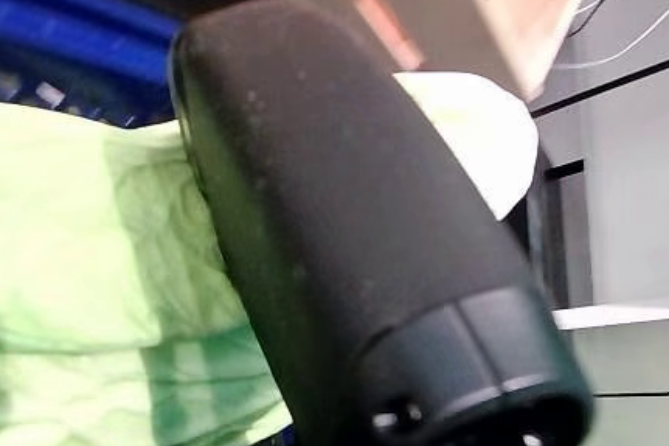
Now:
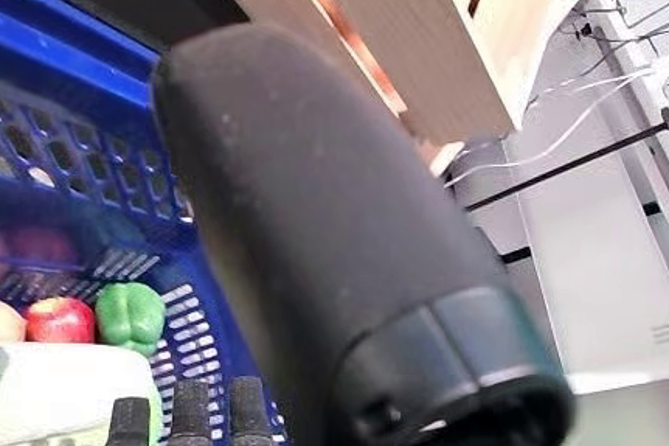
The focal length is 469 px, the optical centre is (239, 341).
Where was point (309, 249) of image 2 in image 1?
moved
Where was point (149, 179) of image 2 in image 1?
hidden
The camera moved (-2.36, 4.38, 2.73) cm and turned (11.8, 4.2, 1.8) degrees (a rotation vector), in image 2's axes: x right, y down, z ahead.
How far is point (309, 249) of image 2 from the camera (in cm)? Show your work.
In image 1: it moved, so can't triangulate
Depth ≈ 6.2 cm
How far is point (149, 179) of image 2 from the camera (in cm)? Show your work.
In image 1: hidden, so can't triangulate
Depth ≈ 34.9 cm
